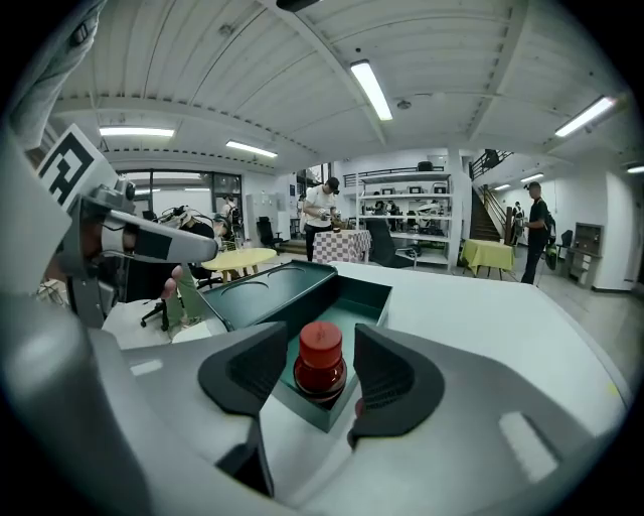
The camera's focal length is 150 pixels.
For this image, determine the depth of pixel x=453, y=306.
(1) 0.3 m (2) 0.2 m
(1) 0.3 m
How far away from the viewer does pixel x=444, y=208 sit?
(1) 1.8 m (2) 2.8 m (3) 4.4 m (4) 7.0 m
(2) 2.8 m
please estimate depth for pixel x=451, y=227
(1) 11.1 m (2) 2.5 m (3) 5.3 m
(2) 2.5 m
How far away from the viewer does pixel x=285, y=113 sit?
(1) 2.1 m (2) 4.5 m
(1) 2.1 m
How far from the camera would you say pixel x=359, y=236 is?
(1) 2.1 m (2) 3.5 m
(1) 2.1 m
How far is pixel x=204, y=208 away from pixel x=359, y=236?
(1) 2.8 m (2) 7.1 m (3) 1.7 m (4) 4.4 m
(4) 4.4 m
